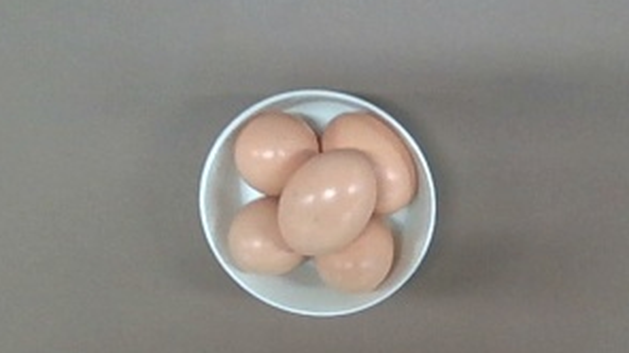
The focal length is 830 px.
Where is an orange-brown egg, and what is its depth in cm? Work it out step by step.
Position in the image: (277, 141)
Opposite edges: (245, 177), (299, 117)
Span in the image = √((299 − 245)² + (177 − 117)²) = 81 px
Actual span ≈ 4.0 cm
Distance from the camera = focal length × actual span ÷ span in the image = 830 × 4.0 ÷ 81 = 41.0 cm
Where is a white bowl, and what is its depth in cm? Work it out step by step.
Position in the image: (300, 294)
Opposite edges: (200, 203), (434, 203)
Span in the image = 434 − 200 = 234 px
Actual span ≈ 12.0 cm
Distance from the camera = focal length × actual span ÷ span in the image = 830 × 12.0 ÷ 234 = 42.6 cm
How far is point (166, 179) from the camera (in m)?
0.46
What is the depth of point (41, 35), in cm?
43.6
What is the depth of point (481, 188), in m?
0.46
